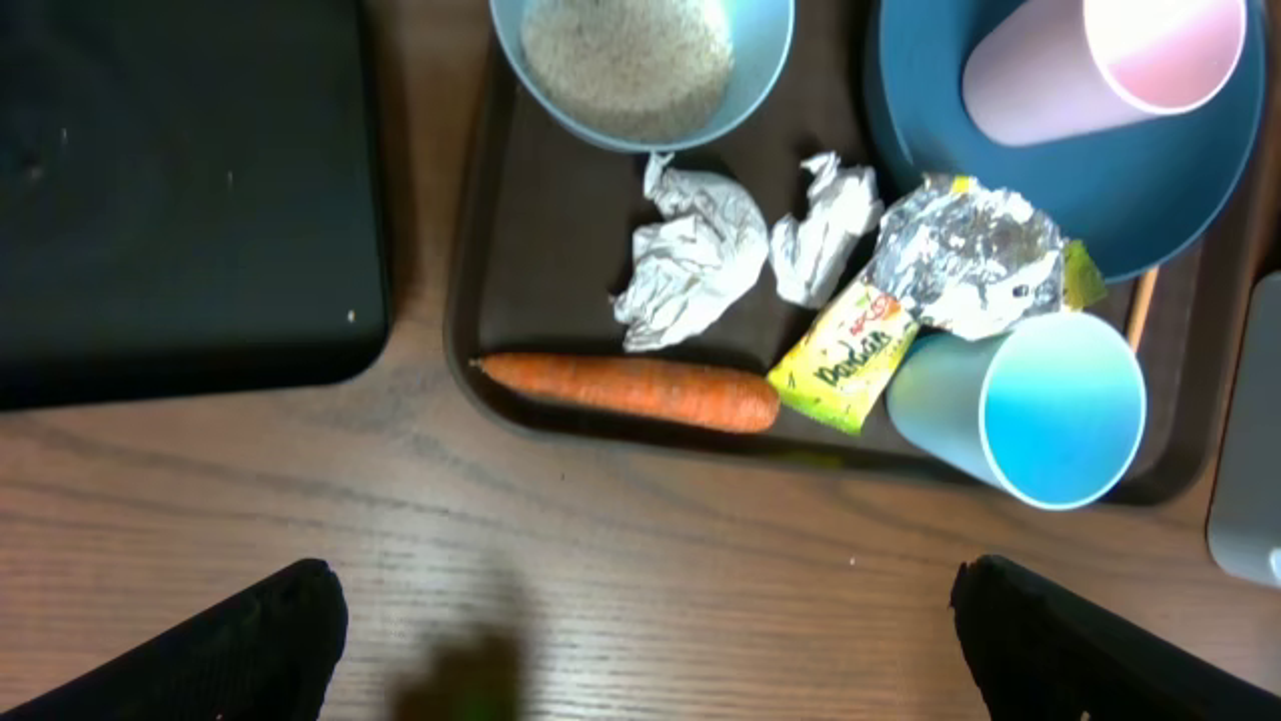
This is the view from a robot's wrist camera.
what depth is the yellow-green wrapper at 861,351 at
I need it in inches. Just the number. 11.6
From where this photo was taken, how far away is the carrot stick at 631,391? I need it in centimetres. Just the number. 27.9
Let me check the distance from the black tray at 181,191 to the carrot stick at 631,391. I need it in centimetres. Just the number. 20.0
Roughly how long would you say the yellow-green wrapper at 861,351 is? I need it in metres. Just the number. 0.067
